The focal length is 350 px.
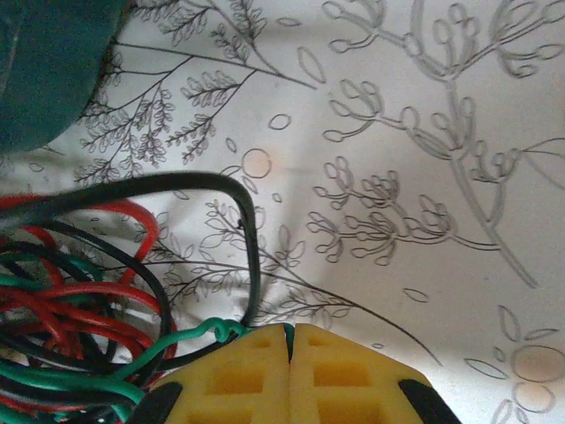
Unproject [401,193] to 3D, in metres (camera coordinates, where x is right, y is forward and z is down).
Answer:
(0.031, 0.092, -0.005)

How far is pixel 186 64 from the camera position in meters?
0.102

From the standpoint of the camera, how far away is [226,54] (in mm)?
98

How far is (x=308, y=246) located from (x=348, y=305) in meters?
0.021

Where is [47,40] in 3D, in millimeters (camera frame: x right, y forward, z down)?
(-58, 83, -42)

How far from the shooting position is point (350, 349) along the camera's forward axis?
75 mm

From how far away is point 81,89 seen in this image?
101 millimetres

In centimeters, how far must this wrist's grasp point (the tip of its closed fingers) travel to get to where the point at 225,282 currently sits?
3.0

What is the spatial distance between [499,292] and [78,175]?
137 mm

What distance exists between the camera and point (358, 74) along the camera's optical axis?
8.9 centimetres

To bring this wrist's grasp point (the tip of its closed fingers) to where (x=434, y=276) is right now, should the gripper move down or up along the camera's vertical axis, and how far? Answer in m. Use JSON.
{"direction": "up", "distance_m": 0.018}

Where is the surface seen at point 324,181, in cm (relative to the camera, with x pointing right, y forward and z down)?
(1.1, 9.7, -0.8)

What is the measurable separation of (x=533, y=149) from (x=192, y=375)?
0.091 m

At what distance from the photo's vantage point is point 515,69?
0.080 m

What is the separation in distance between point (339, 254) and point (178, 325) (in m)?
0.063

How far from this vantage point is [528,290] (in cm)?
8.7

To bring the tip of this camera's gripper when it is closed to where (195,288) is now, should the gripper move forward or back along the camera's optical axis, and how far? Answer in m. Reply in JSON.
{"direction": "forward", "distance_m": 0.022}

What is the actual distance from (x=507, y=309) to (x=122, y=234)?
121 mm

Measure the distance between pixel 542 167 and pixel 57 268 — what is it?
14.7cm

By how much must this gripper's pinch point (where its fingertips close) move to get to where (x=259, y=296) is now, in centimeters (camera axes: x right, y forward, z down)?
(-0.9, 1.6, -0.9)

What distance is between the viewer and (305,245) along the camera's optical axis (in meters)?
0.102

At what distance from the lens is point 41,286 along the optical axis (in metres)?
0.111

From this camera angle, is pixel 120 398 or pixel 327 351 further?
pixel 120 398
